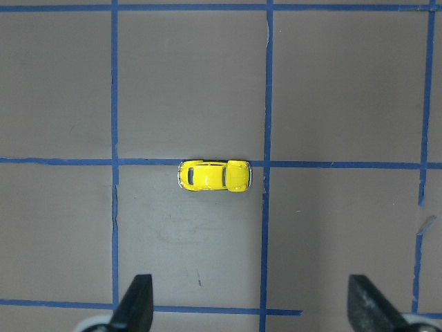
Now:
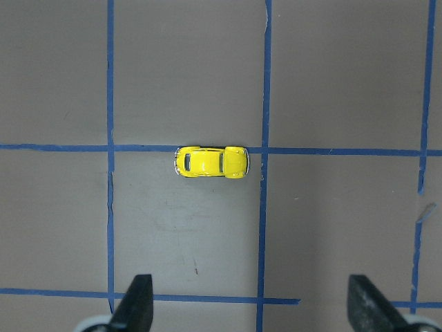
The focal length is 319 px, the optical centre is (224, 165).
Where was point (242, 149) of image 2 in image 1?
[245, 163]
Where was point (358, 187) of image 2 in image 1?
[359, 200]
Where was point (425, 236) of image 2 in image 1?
[426, 247]
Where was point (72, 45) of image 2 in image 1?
[77, 61]
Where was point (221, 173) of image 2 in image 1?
[224, 186]
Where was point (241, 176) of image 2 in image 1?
[243, 189]
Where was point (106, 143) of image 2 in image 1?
[110, 157]
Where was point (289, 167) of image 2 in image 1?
[291, 180]
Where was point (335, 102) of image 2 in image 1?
[336, 116]
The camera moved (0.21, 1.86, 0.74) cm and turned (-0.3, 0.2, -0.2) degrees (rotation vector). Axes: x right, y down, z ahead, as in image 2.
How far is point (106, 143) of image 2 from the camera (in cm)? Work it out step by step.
In image 1: (110, 157)
Lens distortion: small
With the camera's turn undone = (110, 157) rotated by (0.3, -0.2, 0.2) degrees = (109, 155)
Parallax in y = 155 − 143 = 12 px
Pixels from centre = 155 − 165 = -10 px
Depth = (focal length × move down − pixels from centre × move ahead) / parallax = (319 × 1.86 − (-10) × 0.74) / 12 = (593.34 − (-7.4)) / 12 = 600.74 / 12 = 50.1 cm
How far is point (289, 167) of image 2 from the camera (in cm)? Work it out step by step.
In image 1: (291, 180)
Lens distortion: small
With the camera's turn undone = (291, 180) rotated by (0.3, -0.2, 0.2) degrees = (290, 179)
Parallax in y = 179 − 167 = 12 px
Pixels from centre = 179 − 165 = 14 px
Depth = (focal length × move down − pixels from centre × move ahead) / parallax = (319 × 1.86 − 14 × 0.74) / 12 = (593.34 − 10.36) / 12 = 582.98 / 12 = 48.6 cm
